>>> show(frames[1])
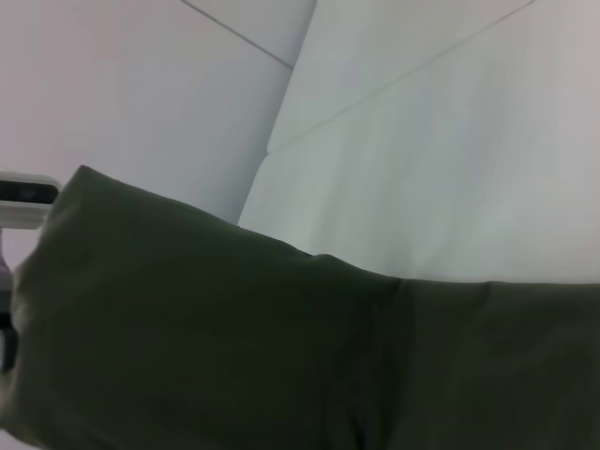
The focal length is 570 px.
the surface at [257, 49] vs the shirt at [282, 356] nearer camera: shirt at [282, 356]
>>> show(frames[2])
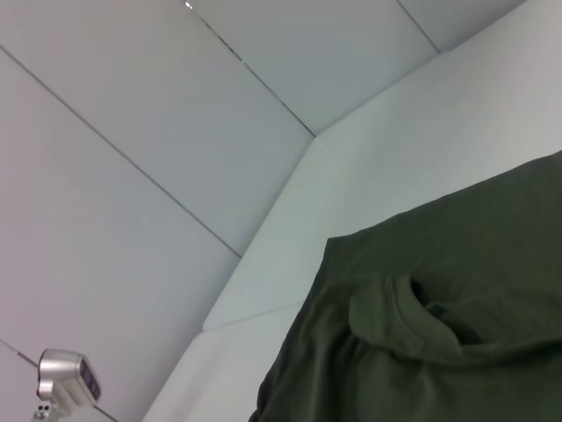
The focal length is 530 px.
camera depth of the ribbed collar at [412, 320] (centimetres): 52
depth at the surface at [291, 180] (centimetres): 130
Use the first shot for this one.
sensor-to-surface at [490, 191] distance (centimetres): 45
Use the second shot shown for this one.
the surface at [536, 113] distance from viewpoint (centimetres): 62
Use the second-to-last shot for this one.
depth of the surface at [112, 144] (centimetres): 101
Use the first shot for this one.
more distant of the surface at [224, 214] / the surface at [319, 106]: surface at [224, 214]
